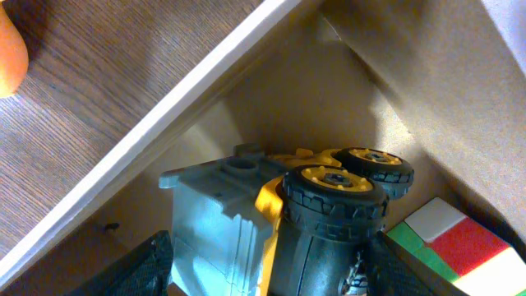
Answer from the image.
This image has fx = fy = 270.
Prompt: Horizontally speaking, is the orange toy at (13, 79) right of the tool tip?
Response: No.

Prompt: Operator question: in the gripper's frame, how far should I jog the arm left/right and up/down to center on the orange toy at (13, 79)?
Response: Shift 117 mm left and 48 mm up.

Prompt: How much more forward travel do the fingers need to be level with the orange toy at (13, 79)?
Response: 54 mm along the approach axis.

